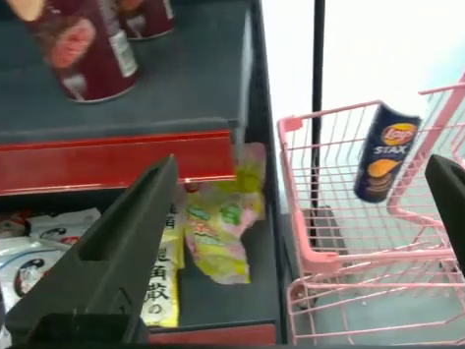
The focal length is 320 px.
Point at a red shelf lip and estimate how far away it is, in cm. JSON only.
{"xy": [95, 163], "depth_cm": 23.3}
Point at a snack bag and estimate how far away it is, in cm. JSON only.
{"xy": [224, 204], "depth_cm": 48.8}
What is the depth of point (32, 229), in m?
0.650
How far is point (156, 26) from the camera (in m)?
0.348
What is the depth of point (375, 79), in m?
2.027
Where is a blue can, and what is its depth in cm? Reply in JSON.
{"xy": [392, 131], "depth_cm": 48.4}
